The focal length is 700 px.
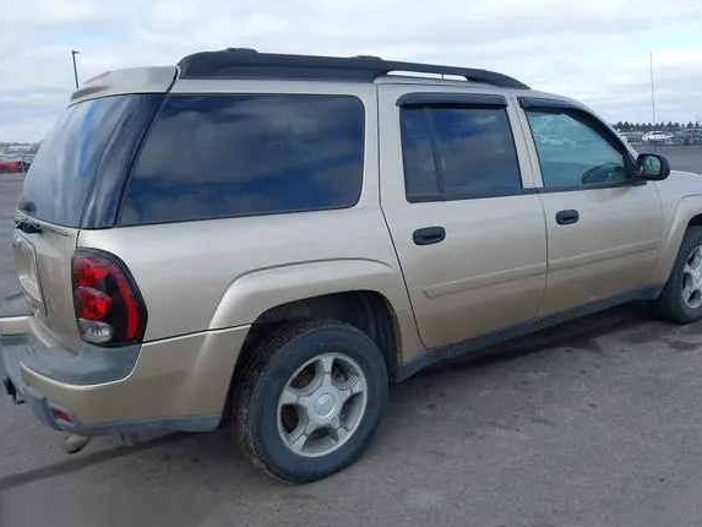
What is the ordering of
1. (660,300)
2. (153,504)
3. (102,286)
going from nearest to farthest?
(102,286) → (153,504) → (660,300)

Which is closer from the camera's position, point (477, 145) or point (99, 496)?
point (99, 496)

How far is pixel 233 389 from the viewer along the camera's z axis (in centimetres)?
314

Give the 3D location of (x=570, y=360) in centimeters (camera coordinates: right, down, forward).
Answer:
(148, 66, 469)

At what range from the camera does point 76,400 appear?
2.76 meters

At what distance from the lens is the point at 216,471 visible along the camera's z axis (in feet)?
11.3

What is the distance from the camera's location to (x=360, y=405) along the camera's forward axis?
341cm

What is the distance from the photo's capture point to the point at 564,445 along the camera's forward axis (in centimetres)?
350

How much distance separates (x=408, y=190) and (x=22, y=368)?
1953 millimetres

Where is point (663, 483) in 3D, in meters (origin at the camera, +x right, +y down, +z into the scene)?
(1.40, 0.98, 3.09)

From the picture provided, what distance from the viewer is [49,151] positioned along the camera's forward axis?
3.42 metres

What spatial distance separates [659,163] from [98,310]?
12.2 feet

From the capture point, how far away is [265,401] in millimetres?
3042

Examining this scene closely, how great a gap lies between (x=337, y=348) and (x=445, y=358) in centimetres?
89

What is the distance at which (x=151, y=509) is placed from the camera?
314 centimetres

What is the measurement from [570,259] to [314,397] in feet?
6.27

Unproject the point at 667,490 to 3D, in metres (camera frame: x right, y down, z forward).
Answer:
(1.39, 1.00, 3.03)

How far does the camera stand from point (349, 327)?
129 inches

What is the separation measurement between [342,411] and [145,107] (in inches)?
65.5

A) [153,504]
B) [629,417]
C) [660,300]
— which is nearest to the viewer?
[153,504]

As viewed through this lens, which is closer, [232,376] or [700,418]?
[232,376]

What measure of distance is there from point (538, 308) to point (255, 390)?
6.47ft

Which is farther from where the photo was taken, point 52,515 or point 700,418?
point 700,418
